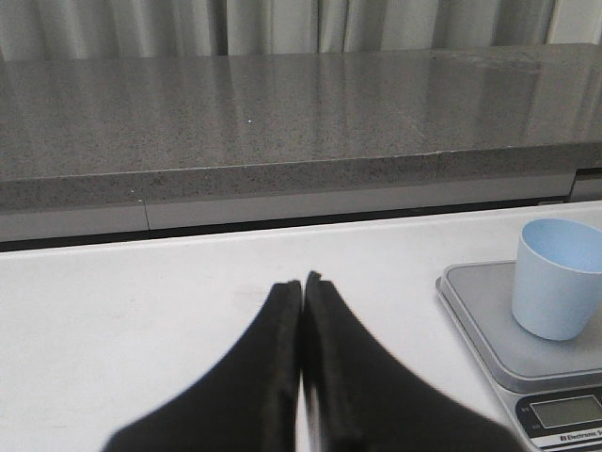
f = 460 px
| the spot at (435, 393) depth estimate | 0.070 m |
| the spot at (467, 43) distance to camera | 1.200 m |
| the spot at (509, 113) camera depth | 0.714 m |
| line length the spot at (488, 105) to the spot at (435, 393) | 0.756 m |
